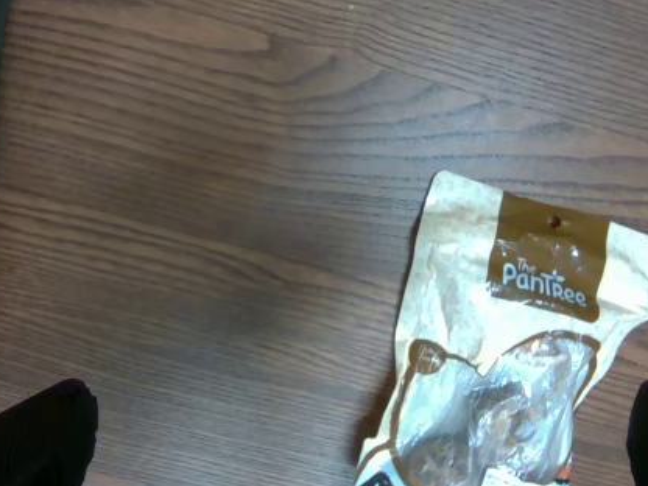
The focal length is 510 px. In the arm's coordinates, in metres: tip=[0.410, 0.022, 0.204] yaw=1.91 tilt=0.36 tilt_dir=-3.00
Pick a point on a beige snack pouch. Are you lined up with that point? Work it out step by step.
Beige snack pouch: at (535, 282)
Where the gripper would land: (327, 250)
Gap right in the picture ≈ 0.119 m
Gap up in the picture ≈ -0.015 m
Picture right, in the arm's axes = (cos(yaw), sin(yaw)) = (cos(1.91), sin(1.91)) = (-0.333, 0.943)
Picture up, in the arm's axes = (-sin(yaw), cos(yaw)) = (-0.943, -0.333)
Move = gap right × picture right + gap up × picture up = 0.119 × (-0.333, 0.943) + (-0.015) × (-0.943, -0.333) = (-0.025, 0.117) m
New position = tip + move = (0.410, 0.022) + (-0.025, 0.117) = (0.385, 0.139) m
Distance to move = √((-0.025)² + 0.117²) = 0.120 m
Lined up (within 0.02 m)? 0.120 ≥ 0.02, so no
